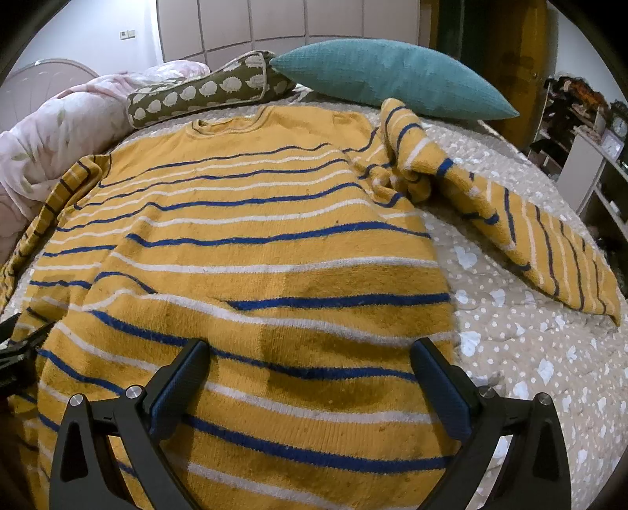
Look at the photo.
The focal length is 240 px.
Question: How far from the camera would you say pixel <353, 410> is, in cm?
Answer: Pixel <353, 410> sits about 9.3 cm away.

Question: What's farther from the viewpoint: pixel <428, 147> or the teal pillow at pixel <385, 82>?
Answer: The teal pillow at pixel <385, 82> is the more distant one.

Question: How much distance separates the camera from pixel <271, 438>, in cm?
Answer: 8.2 cm.

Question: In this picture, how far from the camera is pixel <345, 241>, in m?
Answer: 0.146 m or so.

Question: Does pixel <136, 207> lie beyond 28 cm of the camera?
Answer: no

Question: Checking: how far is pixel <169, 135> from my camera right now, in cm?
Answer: About 31.4 cm from the camera.

